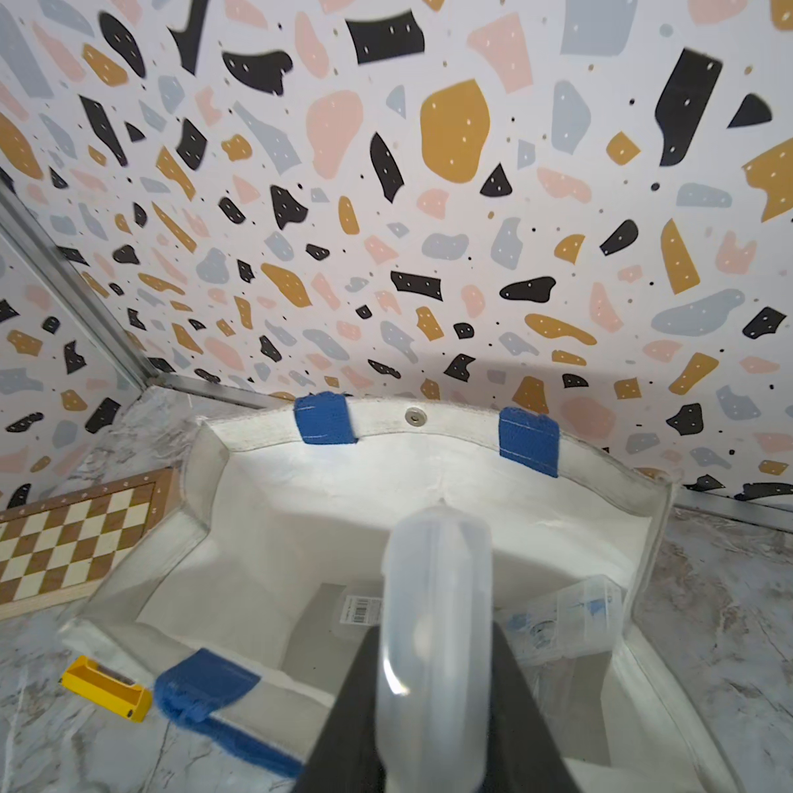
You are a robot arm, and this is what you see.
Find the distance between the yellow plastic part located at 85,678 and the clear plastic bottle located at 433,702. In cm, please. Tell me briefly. Around 52.0 centimetres, point to point.
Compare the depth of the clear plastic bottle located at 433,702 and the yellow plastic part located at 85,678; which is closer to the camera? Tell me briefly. Pretty sure it's the clear plastic bottle.
